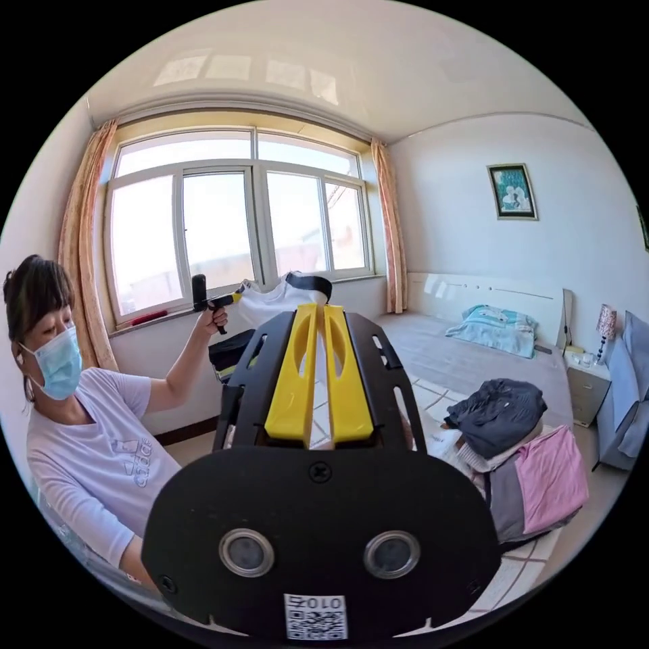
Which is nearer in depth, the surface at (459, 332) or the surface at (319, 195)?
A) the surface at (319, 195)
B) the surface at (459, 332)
B)
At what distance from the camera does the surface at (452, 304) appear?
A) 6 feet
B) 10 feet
A)
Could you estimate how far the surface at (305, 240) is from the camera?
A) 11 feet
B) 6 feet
B)
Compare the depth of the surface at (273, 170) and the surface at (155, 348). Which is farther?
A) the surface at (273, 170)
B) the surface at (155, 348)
A)
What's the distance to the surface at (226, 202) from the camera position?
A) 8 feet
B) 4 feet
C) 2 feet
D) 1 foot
B)
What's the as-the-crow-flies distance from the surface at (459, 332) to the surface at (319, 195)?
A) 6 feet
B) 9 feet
A)
